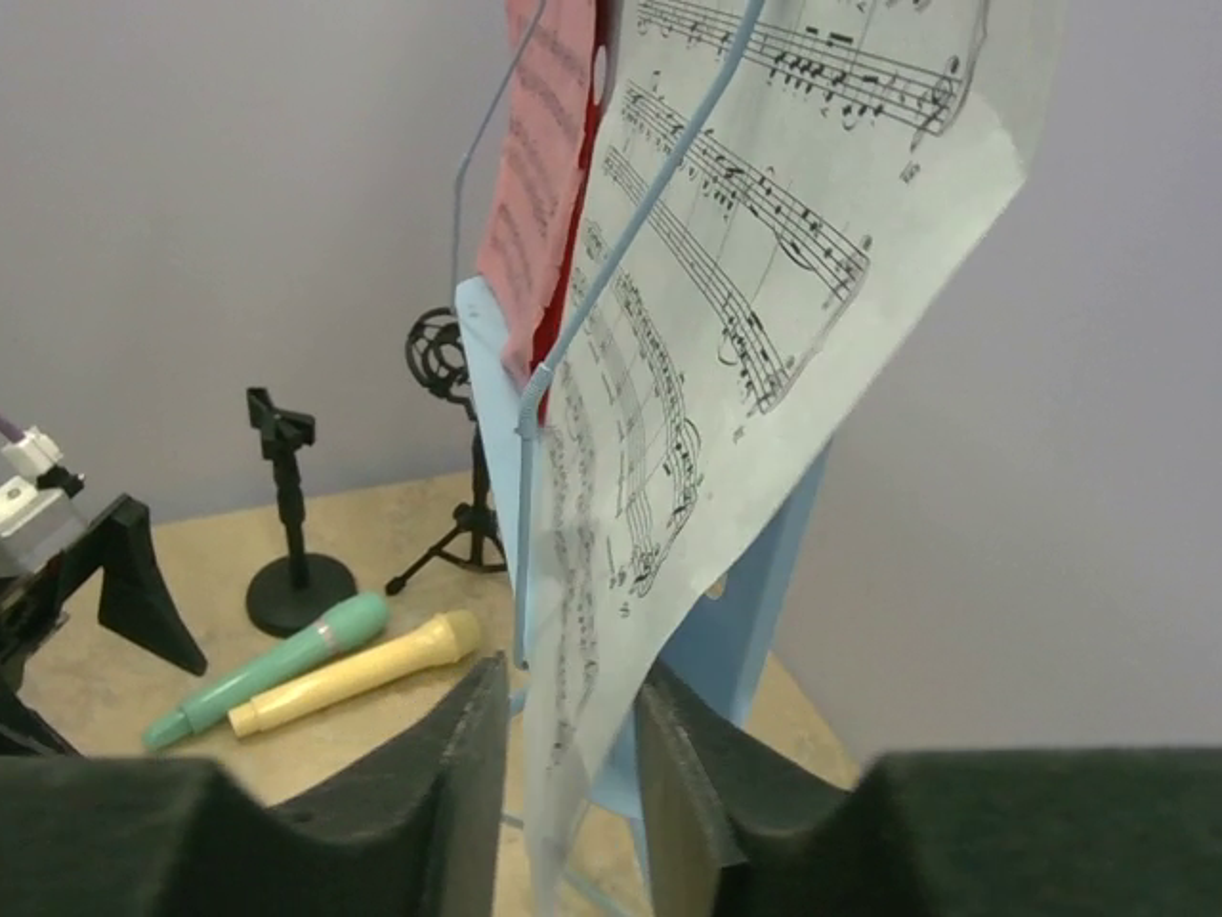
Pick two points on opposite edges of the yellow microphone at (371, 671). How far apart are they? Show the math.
Physical size ≈ 23.1 cm
Opposite edges: (235, 731), (478, 624)
Apparent size = √((478 - 235)² + (731 - 624)²) = 266 px
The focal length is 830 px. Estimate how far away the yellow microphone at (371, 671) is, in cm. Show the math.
Depth = focal length · physical size / apparent size = 830 · 23.1 / 266 = 72.1 cm
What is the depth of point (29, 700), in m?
0.726
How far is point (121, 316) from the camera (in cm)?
79.9
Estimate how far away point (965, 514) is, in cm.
64.0
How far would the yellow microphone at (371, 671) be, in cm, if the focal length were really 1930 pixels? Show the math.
Depth = focal length · physical size / apparent size = 1930 · 23.1 / 266 = 167.6 cm
